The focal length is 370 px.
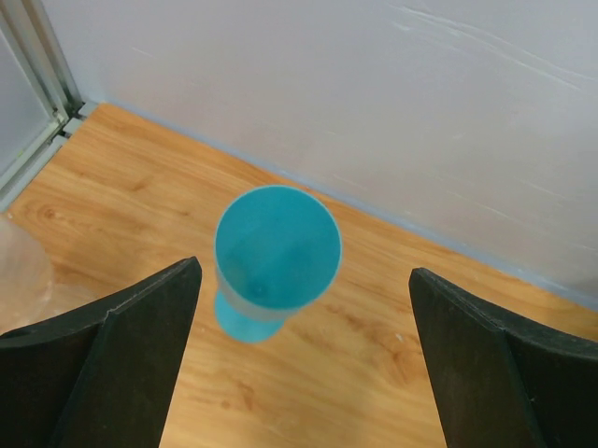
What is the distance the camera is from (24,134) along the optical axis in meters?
0.419

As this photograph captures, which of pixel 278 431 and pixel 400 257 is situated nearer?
pixel 278 431

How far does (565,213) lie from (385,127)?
20.6cm

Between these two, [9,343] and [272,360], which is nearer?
[9,343]

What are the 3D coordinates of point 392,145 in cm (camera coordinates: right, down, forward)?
(8.7, -8.1, 36.0)

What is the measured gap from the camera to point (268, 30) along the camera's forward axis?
298mm

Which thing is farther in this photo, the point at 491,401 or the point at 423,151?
the point at 423,151

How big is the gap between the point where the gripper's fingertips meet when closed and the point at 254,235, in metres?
0.145

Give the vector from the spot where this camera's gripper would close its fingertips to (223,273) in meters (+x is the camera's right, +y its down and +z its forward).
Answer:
(-0.049, 0.010, 0.073)

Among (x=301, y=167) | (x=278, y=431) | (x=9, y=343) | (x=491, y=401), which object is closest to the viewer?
(x=9, y=343)

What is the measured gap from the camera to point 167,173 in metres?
0.416

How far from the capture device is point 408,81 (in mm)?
298

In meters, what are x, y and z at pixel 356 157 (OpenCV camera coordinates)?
(0.055, -0.075, 0.390)

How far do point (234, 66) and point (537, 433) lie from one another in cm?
34.8

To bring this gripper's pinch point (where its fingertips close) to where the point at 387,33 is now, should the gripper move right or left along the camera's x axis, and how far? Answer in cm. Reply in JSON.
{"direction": "right", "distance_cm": 6.2}

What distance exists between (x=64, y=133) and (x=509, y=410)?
0.508 meters

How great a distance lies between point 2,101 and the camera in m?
0.377

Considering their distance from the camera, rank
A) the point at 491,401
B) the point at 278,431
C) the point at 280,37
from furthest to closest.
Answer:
the point at 278,431
the point at 280,37
the point at 491,401

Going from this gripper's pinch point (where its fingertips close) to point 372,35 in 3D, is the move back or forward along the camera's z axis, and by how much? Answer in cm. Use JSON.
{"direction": "forward", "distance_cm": 12.6}

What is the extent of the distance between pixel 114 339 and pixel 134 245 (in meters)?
0.315

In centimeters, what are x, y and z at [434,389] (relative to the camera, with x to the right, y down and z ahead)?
(4.3, 5.4, 12.0)

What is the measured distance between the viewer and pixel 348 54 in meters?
0.295

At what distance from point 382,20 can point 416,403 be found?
0.353 meters

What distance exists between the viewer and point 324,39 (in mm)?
290

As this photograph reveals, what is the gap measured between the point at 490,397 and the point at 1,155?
0.503 metres

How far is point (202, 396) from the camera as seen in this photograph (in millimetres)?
328

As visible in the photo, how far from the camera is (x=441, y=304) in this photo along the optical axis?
11.6cm
